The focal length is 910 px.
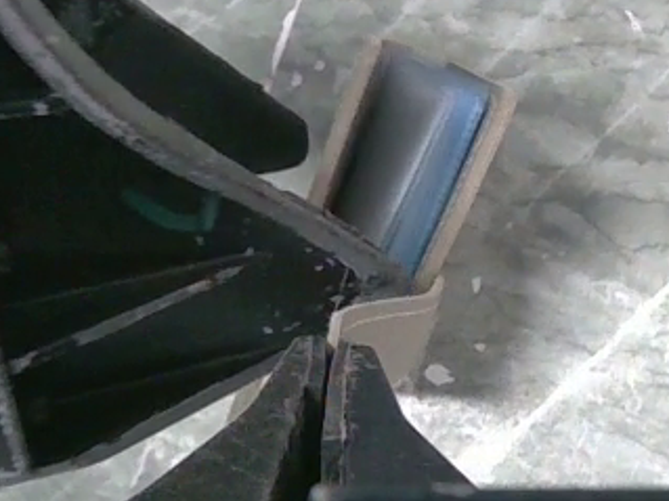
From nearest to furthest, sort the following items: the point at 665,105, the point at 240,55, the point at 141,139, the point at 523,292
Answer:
the point at 141,139 < the point at 665,105 < the point at 523,292 < the point at 240,55

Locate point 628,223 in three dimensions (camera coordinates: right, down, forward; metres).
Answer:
(0.077, -0.007, 0.234)

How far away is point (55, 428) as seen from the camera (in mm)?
160

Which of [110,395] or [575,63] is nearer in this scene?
[110,395]

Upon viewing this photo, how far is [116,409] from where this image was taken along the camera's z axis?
165mm

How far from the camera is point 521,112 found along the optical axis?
0.24m

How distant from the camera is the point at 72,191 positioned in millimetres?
150

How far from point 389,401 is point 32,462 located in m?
0.07

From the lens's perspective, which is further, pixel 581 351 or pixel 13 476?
pixel 581 351

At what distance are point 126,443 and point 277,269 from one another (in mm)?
42

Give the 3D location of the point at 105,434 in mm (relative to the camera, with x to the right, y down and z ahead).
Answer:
(-40, 33, 163)

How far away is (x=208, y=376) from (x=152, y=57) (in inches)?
3.40

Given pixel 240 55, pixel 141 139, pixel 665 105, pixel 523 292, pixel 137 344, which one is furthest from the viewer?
pixel 240 55

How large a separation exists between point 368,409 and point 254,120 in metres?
0.14

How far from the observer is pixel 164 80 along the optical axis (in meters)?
0.22

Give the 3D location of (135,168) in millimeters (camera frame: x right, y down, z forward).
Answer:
(-33, -14, 152)

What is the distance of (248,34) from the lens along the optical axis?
281 mm

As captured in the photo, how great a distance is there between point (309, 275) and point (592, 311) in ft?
0.32

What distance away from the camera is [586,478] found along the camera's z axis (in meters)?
0.24

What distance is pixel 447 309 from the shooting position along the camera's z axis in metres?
0.26

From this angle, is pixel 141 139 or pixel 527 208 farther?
pixel 527 208

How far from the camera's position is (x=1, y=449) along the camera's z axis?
0.15 metres
